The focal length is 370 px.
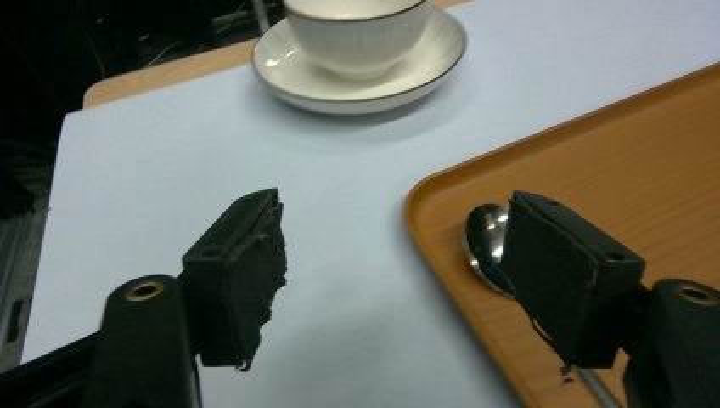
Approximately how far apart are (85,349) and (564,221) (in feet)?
0.32

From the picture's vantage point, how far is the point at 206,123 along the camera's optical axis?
1.009 ft

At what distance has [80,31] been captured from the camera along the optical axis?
3.599 feet

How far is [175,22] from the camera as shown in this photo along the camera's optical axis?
1614 millimetres

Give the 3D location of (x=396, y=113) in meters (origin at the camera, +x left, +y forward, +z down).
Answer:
(-0.029, 0.296, -0.073)

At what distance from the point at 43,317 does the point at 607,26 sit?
50.7cm

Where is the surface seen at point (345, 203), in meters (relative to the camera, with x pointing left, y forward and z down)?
(0.009, 0.238, -0.001)

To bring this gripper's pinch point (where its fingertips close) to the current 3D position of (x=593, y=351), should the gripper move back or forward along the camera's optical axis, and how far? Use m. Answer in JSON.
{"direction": "back", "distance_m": 0.041}

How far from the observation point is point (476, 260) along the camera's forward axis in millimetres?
189

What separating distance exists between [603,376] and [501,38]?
0.32 meters

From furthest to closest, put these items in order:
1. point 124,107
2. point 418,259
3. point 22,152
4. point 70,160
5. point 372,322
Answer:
point 22,152 > point 124,107 > point 70,160 > point 418,259 > point 372,322

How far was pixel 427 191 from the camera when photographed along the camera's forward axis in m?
0.23

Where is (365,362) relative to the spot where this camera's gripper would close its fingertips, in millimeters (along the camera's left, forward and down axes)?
(7, 59, 67)

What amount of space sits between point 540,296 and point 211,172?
241mm

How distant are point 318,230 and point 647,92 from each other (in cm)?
25.9

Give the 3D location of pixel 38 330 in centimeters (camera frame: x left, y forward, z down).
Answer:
(17.3, 19.7, 6.8)

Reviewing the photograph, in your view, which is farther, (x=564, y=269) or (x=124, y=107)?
(x=124, y=107)

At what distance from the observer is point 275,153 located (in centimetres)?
27.6

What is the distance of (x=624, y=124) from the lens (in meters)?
0.26

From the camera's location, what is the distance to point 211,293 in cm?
6.9

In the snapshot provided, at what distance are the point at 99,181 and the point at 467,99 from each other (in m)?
0.29

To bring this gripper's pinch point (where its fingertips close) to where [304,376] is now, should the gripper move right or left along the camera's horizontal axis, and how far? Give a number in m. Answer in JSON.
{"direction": "left", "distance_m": 0.035}

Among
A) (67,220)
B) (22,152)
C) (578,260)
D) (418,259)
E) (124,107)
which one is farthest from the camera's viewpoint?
(22,152)

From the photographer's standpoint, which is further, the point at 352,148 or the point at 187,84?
the point at 187,84

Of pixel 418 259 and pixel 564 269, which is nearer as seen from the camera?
pixel 564 269

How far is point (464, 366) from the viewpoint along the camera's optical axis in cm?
16.8

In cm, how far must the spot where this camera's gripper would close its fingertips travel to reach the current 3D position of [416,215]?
10.9
